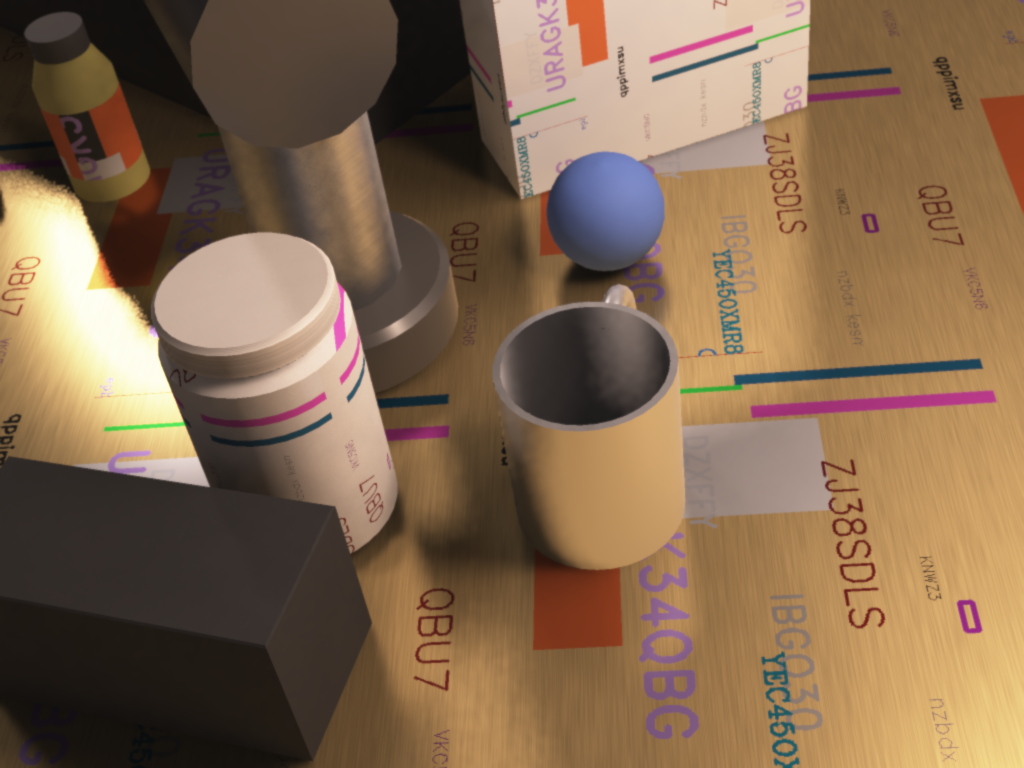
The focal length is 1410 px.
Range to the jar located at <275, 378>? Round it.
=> 0.50 meters.
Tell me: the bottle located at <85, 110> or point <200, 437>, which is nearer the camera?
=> Point <200, 437>.
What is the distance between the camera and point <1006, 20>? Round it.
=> 0.80 meters.
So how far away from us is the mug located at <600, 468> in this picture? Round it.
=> 0.52 meters.
